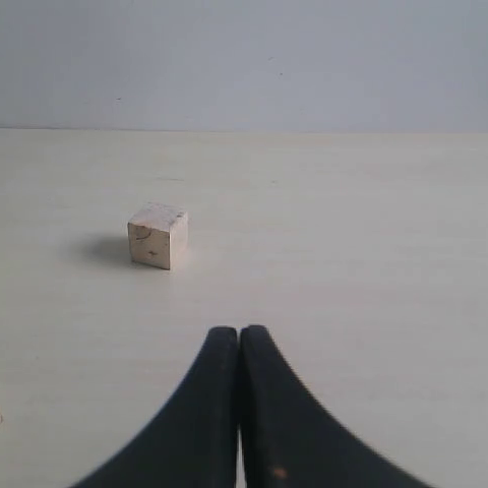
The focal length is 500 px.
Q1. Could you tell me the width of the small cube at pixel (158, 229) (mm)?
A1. Looks like 51 millimeters.

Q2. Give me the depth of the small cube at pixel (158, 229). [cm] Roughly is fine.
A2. Somewhere near 42 centimeters.

